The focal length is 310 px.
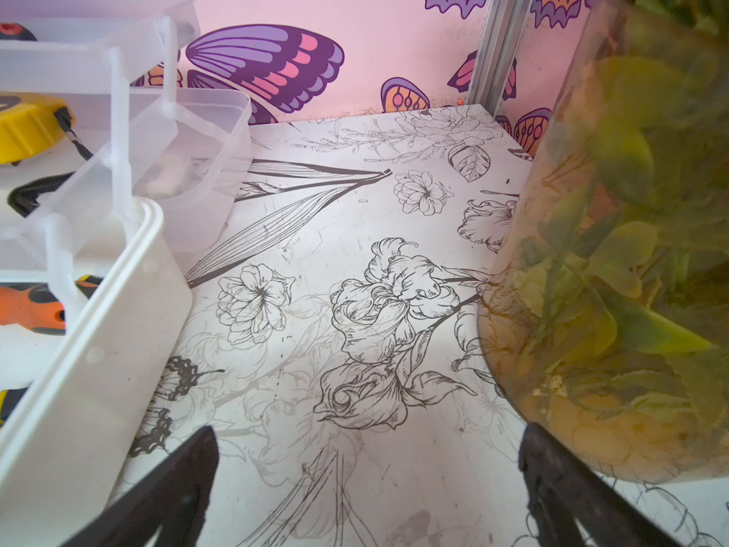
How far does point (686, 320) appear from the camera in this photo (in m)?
0.09

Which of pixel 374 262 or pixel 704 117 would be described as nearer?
pixel 704 117

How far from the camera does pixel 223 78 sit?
36.6 cm

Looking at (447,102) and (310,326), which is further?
(447,102)

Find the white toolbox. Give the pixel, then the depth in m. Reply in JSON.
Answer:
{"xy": [95, 369], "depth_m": 0.131}

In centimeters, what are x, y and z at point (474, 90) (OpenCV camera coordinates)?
(14.8, -23.1, 40.9)

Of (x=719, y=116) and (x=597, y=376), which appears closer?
(x=719, y=116)

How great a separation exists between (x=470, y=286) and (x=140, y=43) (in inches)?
9.83

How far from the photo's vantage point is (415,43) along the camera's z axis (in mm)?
380

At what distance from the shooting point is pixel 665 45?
0.236ft

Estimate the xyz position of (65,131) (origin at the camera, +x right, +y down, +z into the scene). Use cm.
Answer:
(-19.1, -8.4, 19.7)

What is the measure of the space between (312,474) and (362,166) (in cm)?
26.0

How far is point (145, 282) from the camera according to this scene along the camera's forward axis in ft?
0.51

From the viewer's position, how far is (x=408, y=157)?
33.3 cm

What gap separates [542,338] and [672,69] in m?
0.10

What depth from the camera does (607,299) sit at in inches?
4.31

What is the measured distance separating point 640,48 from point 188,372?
236mm

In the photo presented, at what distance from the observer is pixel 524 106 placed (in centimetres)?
36.2
